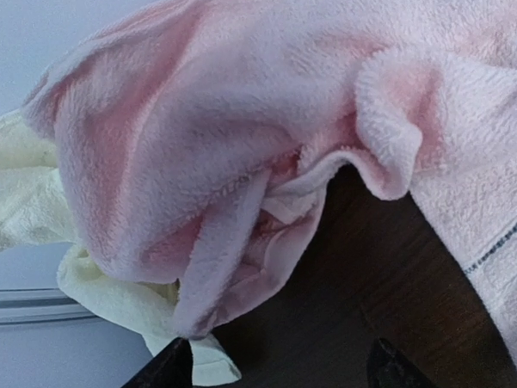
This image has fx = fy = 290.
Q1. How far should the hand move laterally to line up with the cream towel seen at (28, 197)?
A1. left 5.0 inches

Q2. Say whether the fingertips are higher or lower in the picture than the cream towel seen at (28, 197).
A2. lower

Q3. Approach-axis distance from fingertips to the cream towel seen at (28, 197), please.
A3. approx. 1.5 inches

